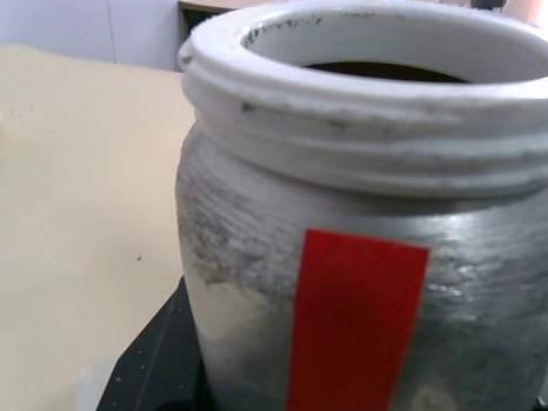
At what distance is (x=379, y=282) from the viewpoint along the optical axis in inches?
2.04

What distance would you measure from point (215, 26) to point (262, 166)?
0.064 ft

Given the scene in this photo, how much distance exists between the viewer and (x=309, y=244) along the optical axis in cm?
5.3

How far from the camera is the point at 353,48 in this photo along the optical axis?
0.219ft

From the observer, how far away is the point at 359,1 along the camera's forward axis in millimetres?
65

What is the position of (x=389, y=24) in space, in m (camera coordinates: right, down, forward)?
(0.016, -0.025, 0.065)

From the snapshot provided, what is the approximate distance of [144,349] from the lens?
6.6 cm

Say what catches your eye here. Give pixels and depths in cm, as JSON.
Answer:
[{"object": "jar", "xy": [395, 305], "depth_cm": 5.2}]

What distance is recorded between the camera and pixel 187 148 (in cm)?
6.2

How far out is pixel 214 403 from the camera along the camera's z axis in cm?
6.1

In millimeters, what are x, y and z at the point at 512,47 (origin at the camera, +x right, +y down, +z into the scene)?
(31, -21, 59)

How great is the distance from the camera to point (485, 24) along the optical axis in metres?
0.06
